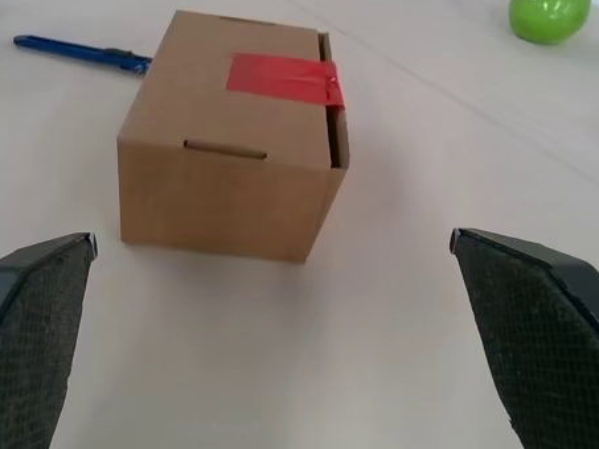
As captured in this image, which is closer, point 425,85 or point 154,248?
point 154,248

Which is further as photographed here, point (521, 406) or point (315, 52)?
point (315, 52)

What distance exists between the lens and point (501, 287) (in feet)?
0.29

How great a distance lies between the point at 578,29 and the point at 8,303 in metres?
0.61

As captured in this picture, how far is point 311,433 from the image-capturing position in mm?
188

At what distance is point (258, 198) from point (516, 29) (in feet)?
1.47

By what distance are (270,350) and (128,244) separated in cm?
8.3

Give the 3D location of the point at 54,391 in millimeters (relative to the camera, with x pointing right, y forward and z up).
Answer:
(-38, 79, -26)

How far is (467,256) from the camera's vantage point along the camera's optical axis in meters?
0.10

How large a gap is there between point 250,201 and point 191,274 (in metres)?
0.04

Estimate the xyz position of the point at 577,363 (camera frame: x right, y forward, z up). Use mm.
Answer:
(35, 70, -18)

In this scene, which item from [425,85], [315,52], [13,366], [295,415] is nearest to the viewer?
[13,366]

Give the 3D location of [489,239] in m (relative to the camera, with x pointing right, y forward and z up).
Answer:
(0.033, 0.094, -0.002)

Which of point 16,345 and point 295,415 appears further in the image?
point 295,415

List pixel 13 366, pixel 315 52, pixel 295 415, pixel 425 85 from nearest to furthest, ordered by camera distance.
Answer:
pixel 13 366 → pixel 295 415 → pixel 315 52 → pixel 425 85

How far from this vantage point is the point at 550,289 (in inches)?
2.99

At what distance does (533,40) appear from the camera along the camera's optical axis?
0.54m

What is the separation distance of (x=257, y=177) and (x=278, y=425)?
0.303 ft

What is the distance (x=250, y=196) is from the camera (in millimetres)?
212

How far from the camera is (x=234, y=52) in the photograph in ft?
0.85

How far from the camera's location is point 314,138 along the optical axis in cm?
21.4

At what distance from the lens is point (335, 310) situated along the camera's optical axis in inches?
8.95
